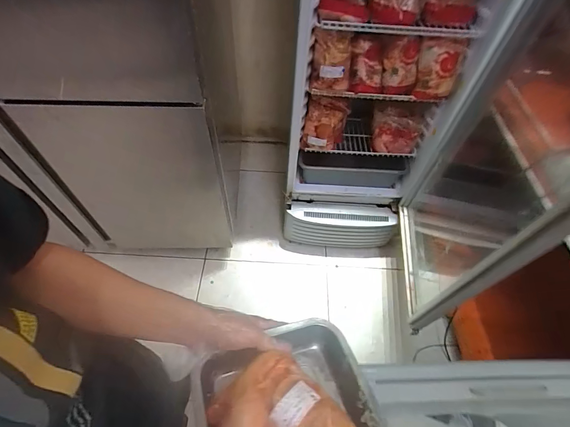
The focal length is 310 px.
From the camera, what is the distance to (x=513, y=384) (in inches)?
21.34

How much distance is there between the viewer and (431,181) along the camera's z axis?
1304 mm

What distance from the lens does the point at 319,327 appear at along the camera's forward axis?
458 mm

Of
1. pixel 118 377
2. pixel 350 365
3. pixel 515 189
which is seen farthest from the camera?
pixel 515 189

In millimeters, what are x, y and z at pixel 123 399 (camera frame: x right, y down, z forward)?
(-191, 220, 367)

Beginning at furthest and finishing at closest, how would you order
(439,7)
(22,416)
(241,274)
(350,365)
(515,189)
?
(241,274), (515,189), (439,7), (350,365), (22,416)

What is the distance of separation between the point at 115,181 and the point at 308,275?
950 millimetres

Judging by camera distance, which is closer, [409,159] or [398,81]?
[398,81]

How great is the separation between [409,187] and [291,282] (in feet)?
2.33

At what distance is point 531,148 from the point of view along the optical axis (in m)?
0.95

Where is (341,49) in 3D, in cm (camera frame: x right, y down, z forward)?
(16.2, -47.3, 89.3)

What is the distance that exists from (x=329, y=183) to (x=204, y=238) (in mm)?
593

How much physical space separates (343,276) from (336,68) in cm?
98.3

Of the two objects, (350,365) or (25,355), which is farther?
(350,365)

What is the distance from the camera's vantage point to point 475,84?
3.193 ft

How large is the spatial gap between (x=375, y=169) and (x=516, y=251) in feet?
2.32

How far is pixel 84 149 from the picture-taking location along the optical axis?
1.11 meters

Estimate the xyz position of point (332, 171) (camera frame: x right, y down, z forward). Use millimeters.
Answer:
(201, -176, 1315)

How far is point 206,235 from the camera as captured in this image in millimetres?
1316

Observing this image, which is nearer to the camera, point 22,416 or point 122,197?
point 22,416

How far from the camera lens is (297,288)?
1.54 meters

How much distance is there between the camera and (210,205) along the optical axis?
4.098ft

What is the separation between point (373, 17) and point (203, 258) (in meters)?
1.20
